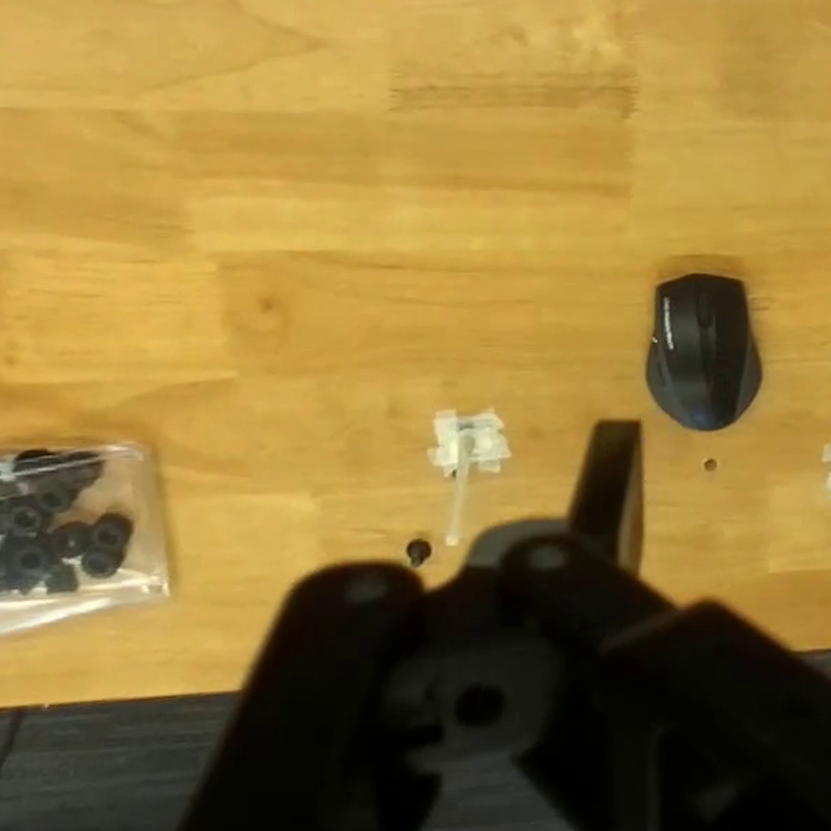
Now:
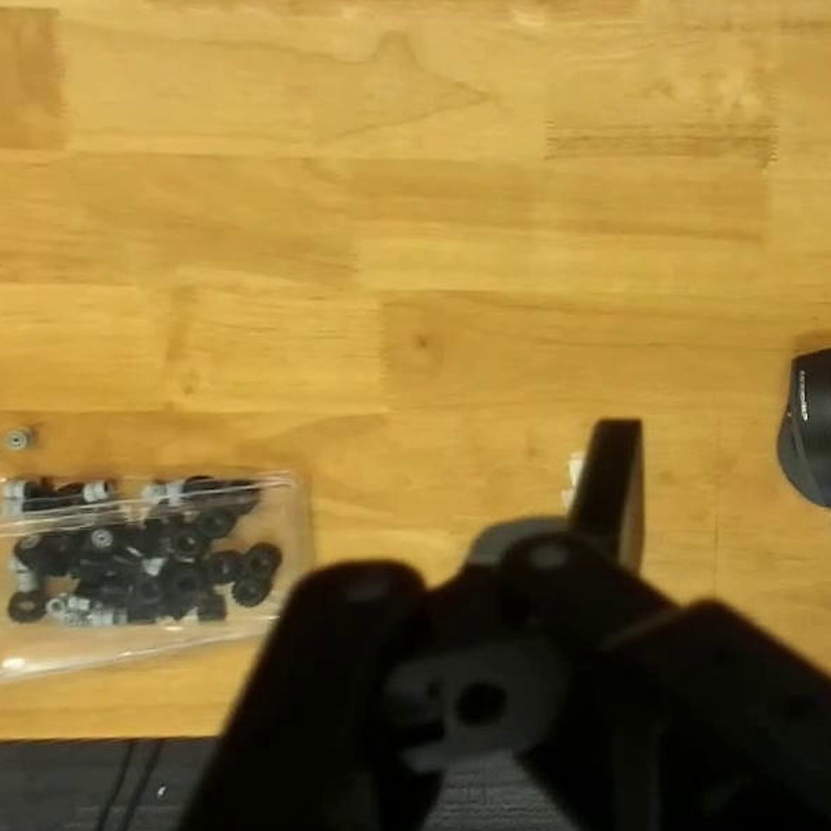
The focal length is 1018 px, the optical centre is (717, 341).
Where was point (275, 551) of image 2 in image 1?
[125, 521]
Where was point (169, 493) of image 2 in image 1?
[1, 470]
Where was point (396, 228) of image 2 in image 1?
[229, 186]
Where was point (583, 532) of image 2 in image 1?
on the gripper
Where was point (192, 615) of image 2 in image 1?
[40, 588]
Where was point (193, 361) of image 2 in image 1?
[12, 331]
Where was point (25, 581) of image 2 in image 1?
out of view
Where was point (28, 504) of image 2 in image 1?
out of view
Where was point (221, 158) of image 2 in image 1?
[20, 112]
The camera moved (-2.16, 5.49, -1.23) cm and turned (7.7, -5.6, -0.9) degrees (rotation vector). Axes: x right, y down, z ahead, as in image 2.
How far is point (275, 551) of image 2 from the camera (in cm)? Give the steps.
Same point in image 1: (125, 521)
Lens distortion: small
With the camera's turn undone = (125, 521) rotated by (-7.7, 5.6, 0.9) degrees = (232, 645)
Parallax in y = 645 - 551 = 94 px
Pixels from centre = 645 - 341 = 304 px
Depth = (focal length * move down - pixels from centre * move ahead) / parallax = (1018 * 5.49 - 304 * (-1.23)) / 94 = (5588.82 - (-373.92)) / 94 = 5962.74 / 94 = 63.4 cm
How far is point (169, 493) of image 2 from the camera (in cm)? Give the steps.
Same point in image 1: (1, 470)
Lens distortion: small
With the camera's turn undone = (1, 470) rotated by (-7.7, 5.6, 0.9) degrees = (123, 590)
Parallax in y = 590 - 493 = 97 px
Pixels from centre = 590 - 341 = 249 px
Depth = (focal length * move down - pixels from centre * move ahead) / parallax = (1018 * 5.49 - 249 * (-1.23)) / 97 = (5588.82 - (-306.27)) / 97 = 5895.09 / 97 = 60.8 cm
